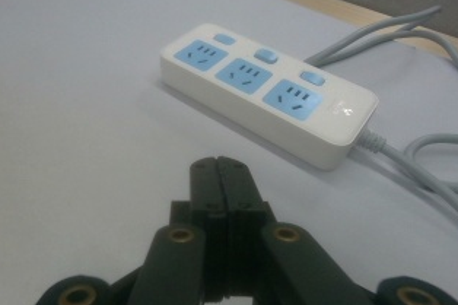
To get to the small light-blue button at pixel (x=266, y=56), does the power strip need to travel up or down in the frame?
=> up
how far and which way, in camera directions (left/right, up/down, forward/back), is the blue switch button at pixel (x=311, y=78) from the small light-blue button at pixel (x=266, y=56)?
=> right 32 millimeters, down 21 millimeters, back 14 millimeters
